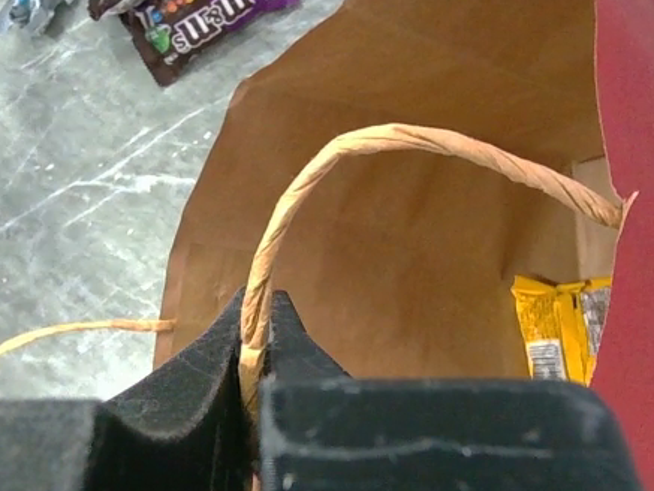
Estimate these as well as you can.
<question>Please report the distance between the lens and the spot at (213, 361).</question>
<answer>9.2 cm</answer>
<question>Between the spot at (485, 398) and the spot at (461, 280), which is at greater depth?</question>
<answer>the spot at (461, 280)</answer>
<question>how far away is the spot at (138, 189) from the camera in this shot</question>
<answer>46.1 cm</answer>
<question>Compared with the spot at (41, 258), is the spot at (374, 466) farther from the camera? Write 1 for yes and 0 for no.</question>
<answer>0</answer>
